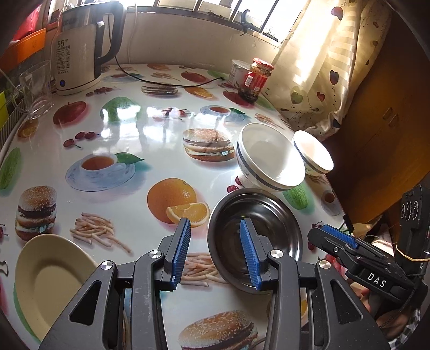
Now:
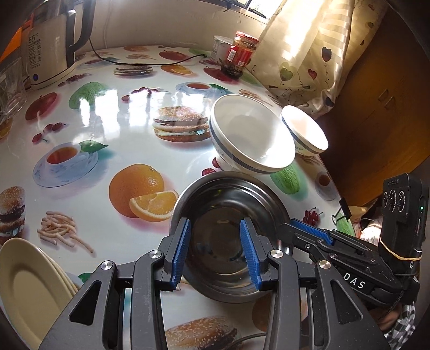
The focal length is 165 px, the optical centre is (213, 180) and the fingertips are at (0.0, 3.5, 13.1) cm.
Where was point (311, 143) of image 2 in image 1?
[318, 164]
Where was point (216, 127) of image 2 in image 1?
[243, 150]
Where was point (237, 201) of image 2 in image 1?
[257, 213]
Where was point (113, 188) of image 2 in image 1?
[150, 197]
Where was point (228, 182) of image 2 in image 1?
[251, 197]
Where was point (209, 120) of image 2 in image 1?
[236, 143]
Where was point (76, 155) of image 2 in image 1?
[113, 165]
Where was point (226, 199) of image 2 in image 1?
[249, 211]
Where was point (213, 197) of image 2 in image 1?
[239, 209]
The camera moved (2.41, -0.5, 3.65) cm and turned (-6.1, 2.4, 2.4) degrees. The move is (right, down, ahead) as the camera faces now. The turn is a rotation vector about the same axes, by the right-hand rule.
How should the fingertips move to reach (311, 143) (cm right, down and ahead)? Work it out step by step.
In image 1: (318, 164)
Lens distortion: too large to triangulate
Estimated depth: about 23.1 cm
Right of the camera: about 15.9 cm
Down from the camera: about -6.1 cm
From the fingertips = (right, down, depth) - fingertips = (15.9, -6.1, 23.1) - (0.0, 3.5, 13.1) = (15.9, -9.6, 10.0) cm
Is that point where the fingertips would close? no
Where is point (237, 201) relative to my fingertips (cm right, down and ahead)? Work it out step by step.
In image 1: (257, 213)
Lens distortion: too large to triangulate
Estimated depth: about 18.1 cm
Right of the camera = (x - centre x) * depth / focal length = (237 - 213) * 18.1 / 165 = 2.6 cm
Down from the camera = (y - centre y) * depth / focal length = (201 - 180) * 18.1 / 165 = 2.3 cm
From the fingertips = (right, down, depth) - fingertips = (2.6, 2.3, 18.1) - (0.0, 3.5, 13.1) = (2.6, -1.2, 5.0) cm
Is that point where the fingertips would close? no
